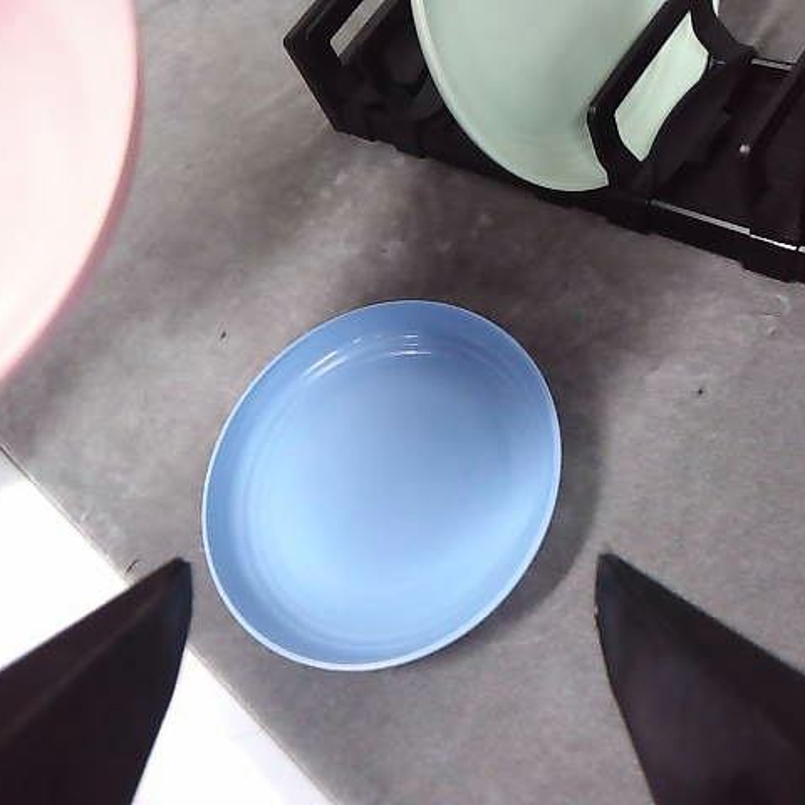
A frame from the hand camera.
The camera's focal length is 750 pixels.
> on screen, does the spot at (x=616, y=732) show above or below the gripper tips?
In the photo, the spot at (x=616, y=732) is below the gripper tips.
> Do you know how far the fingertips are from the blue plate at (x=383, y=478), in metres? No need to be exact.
roughly 0.28m
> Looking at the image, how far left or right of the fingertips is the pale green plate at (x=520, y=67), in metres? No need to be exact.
Roughly 0.07m right for the pale green plate at (x=520, y=67).
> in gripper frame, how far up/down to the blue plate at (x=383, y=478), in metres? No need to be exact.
The TCP, moving up or down in the tool frame to center on the blue plate at (x=383, y=478), needs to go 0.11m down.
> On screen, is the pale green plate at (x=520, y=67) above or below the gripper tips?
The pale green plate at (x=520, y=67) appears above the gripper tips in the picture.
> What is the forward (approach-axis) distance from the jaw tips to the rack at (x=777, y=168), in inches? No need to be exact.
Something like 11in.
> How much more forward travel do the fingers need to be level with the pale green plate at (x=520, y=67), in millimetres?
The pale green plate at (x=520, y=67) is 317mm ahead.
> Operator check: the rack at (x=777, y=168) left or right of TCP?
Right for the rack at (x=777, y=168).
